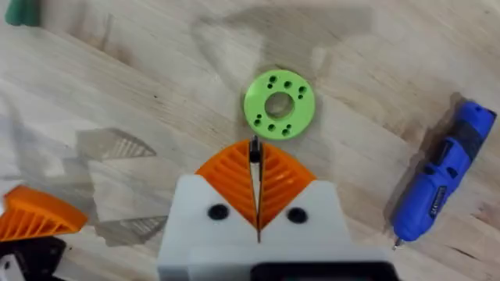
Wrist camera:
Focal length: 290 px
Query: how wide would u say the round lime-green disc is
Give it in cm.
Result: 8.7
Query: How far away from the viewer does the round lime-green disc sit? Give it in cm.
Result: 34.4
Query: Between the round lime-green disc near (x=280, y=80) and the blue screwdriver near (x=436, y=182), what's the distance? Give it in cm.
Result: 24.3
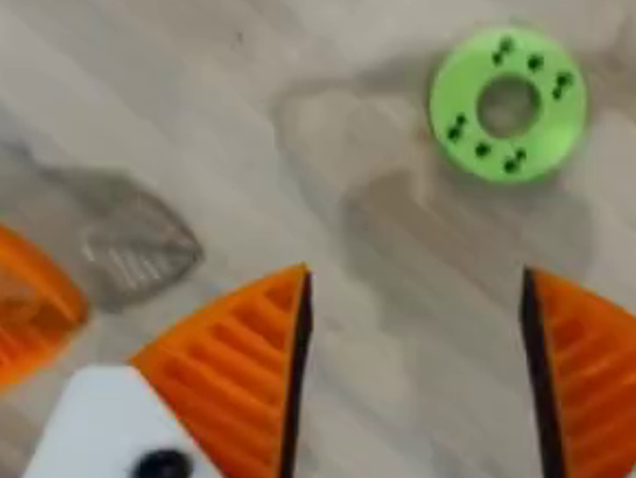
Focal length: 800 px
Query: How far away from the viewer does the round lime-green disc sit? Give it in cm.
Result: 45.6
